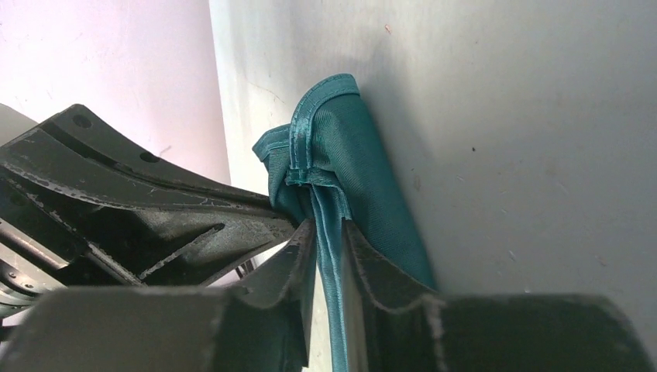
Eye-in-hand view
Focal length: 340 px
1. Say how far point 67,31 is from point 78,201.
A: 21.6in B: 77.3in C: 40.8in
A
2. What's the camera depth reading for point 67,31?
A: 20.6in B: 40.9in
A
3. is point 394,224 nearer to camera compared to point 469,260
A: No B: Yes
A
